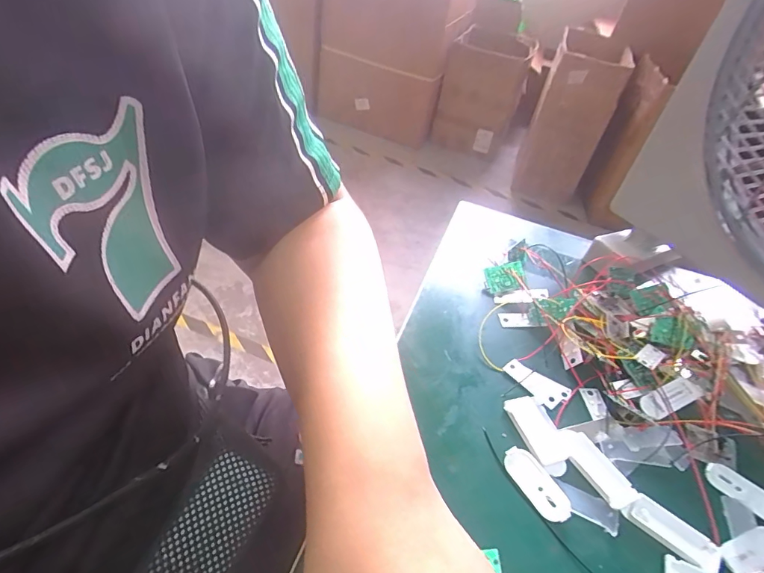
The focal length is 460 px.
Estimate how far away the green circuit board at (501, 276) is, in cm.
42.4
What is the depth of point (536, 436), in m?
0.32
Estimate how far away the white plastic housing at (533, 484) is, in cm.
29.4
